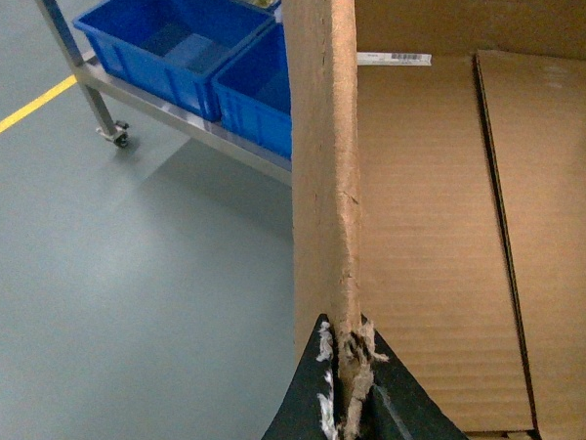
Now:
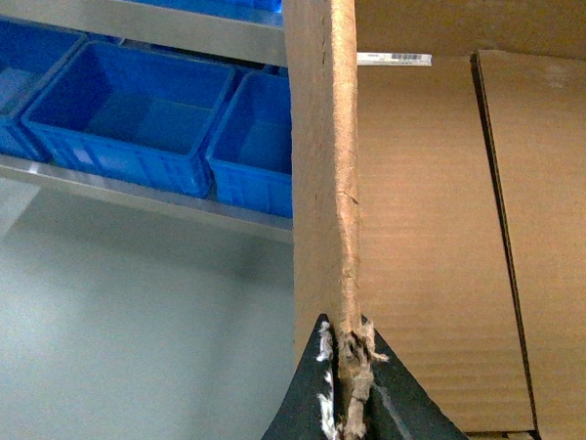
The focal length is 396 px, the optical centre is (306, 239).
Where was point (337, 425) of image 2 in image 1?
moved
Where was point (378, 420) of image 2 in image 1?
on the gripper
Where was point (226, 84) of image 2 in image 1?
hidden
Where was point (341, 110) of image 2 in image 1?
moved
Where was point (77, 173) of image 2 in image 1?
[237, 137]
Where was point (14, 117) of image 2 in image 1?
[204, 76]
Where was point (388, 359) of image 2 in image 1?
on the gripper
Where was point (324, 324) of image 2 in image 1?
on the gripper
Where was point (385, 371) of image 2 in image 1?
on the gripper
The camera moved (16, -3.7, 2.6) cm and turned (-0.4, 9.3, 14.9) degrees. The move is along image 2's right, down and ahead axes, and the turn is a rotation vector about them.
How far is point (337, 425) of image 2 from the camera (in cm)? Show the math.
In image 1: it moved, so can't triangulate
Depth ≈ 7.6 cm
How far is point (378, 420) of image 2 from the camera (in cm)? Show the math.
In image 1: it moves with the camera, so can't triangulate
Depth ≈ 7.2 cm
